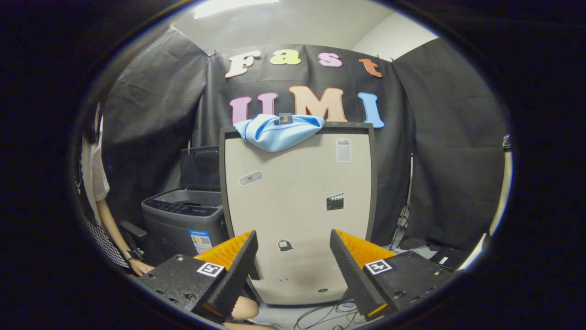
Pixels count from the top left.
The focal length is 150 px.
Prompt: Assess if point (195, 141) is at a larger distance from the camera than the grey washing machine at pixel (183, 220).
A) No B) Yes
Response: B

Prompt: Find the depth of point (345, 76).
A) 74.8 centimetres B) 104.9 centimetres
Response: A

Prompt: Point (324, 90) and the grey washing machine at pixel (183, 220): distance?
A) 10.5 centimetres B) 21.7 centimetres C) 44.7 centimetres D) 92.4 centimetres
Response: D

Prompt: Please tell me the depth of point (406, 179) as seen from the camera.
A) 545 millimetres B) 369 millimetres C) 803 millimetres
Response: C

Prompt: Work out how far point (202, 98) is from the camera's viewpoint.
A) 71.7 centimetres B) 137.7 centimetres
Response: A

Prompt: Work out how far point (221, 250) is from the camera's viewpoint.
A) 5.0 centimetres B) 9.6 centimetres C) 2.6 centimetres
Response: B

